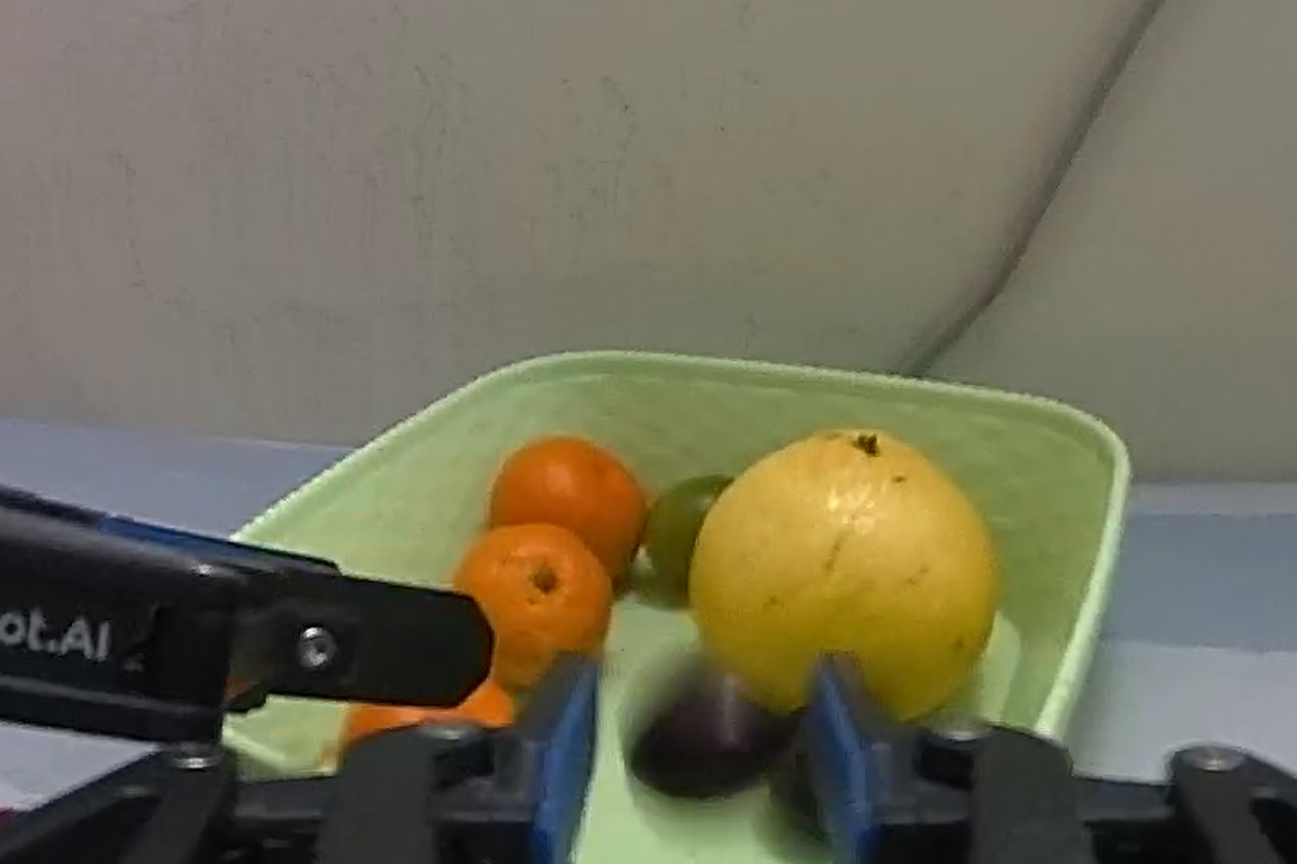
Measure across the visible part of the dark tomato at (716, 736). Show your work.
Actual span ≈ 2.6 cm
Edge pixels: (685, 800), (739, 691)
Apparent span = √((739 - 685)² + (800 - 691)²) = 122 px
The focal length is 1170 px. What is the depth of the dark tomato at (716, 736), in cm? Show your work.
Depth = focal length × actual span / apparent span = 1170 × 2.6 / 122 = 24.9 cm
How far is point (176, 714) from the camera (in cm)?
11.3
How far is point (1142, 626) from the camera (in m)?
0.279
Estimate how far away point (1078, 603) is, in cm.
20.8
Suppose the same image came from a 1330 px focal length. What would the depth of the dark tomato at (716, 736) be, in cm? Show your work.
Depth = focal length × actual span / apparent span = 1330 × 2.6 / 122 = 28.3 cm
